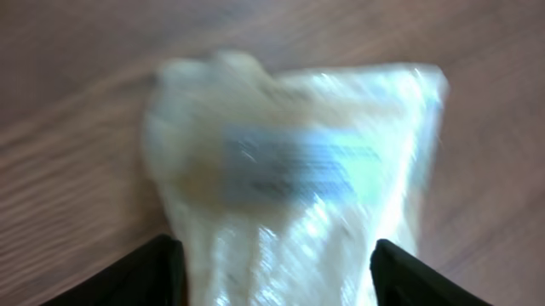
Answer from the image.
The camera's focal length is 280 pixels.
**Question:** i need the depth for the spot at x=161, y=33
(in centimeters) Just the number.
**Answer:** 14.0

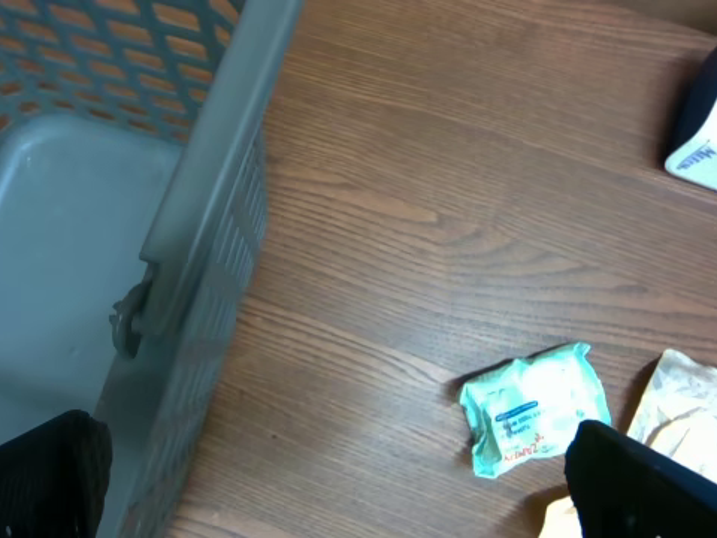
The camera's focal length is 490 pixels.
**Question:** i need the depth for the spot at x=490, y=159
(in centimeters) Just the number.
**Answer:** 43.2

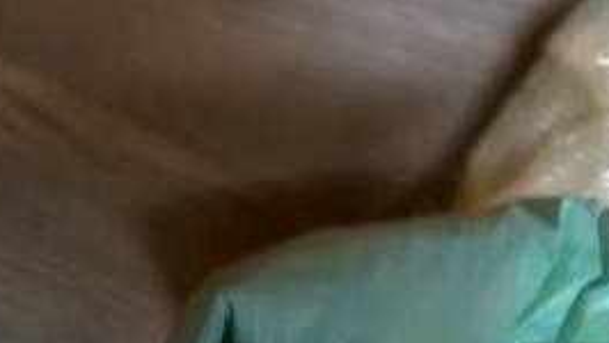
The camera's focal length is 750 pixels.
**Question:** i need the depth for the spot at x=225, y=92
(in centimeters) Just the number.
**Answer:** 21.5

